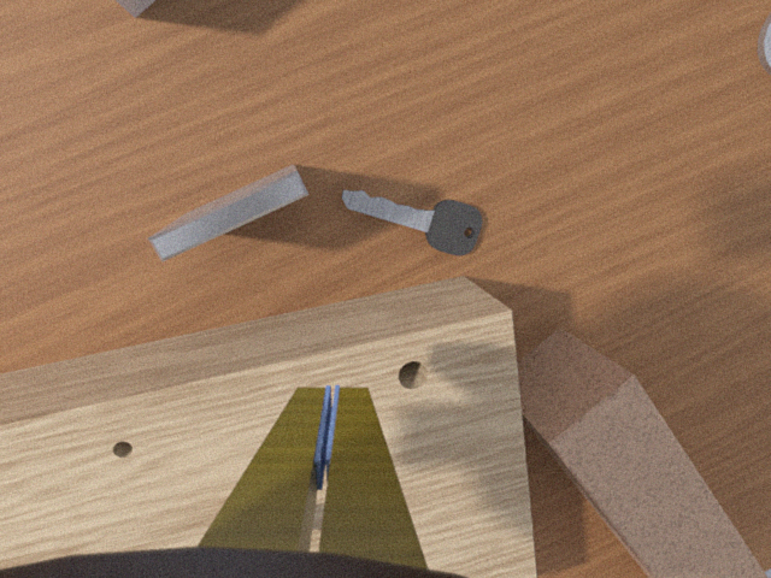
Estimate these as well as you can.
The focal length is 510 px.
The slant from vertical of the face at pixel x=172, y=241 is 90 degrees.
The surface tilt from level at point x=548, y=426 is 90 degrees.
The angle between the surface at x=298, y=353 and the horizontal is 89 degrees.
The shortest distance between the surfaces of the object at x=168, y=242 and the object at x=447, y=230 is 14 mm.
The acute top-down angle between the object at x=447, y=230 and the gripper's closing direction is 18 degrees.
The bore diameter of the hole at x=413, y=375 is 9 mm.
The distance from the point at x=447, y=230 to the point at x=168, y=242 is 97 mm.
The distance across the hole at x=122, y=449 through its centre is 5 mm.
